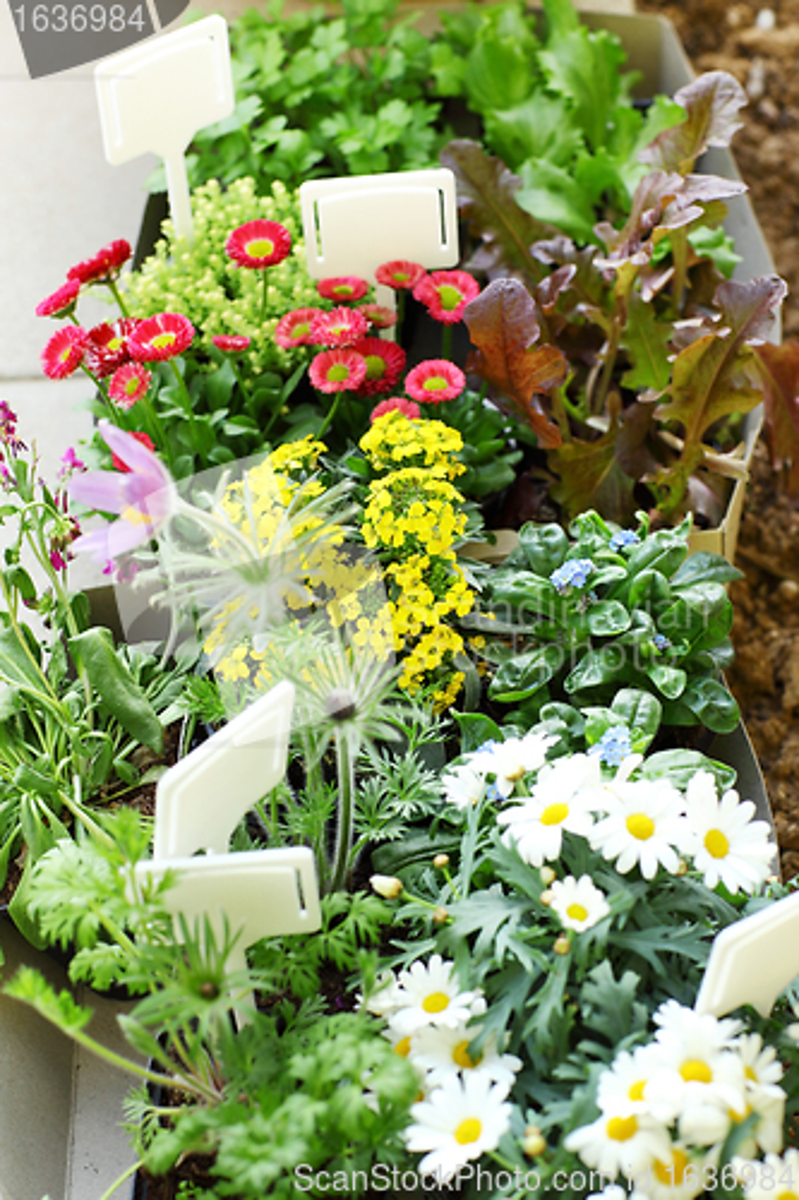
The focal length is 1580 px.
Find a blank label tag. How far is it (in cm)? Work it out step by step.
Position in the image: (224, 778)
Endpoints: (157, 858), (293, 690)
Size in the image = √((293 − 157)² + (858 − 690)²) = 216 px
True size ≈ 7.3 cm
Depth = focal length × true size / size in the image = 1580 × 7.3 / 216 = 53.4 cm
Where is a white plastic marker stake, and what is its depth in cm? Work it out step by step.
Position in the image: (166, 102)
Endpoints: (178, 236), (190, 25)
Size in the image = √((190 − 178)² + (236 − 25)²) = 211 px
True size ≈ 9.7 cm
Depth = focal length × true size / size in the image = 1580 × 9.7 / 211 = 72.6 cm
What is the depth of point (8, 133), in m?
1.004
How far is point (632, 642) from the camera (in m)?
0.655
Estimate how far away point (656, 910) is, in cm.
56.7
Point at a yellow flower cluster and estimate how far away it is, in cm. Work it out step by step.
Position in the image: (418, 546)
Endpoints: (401, 414), (440, 709)
Size in the image = √((440 − 401)² + (709 − 414)²) = 298 px
True size ≈ 12.2 cm
Depth = focal length × true size / size in the image = 1580 × 12.2 / 298 = 64.7 cm
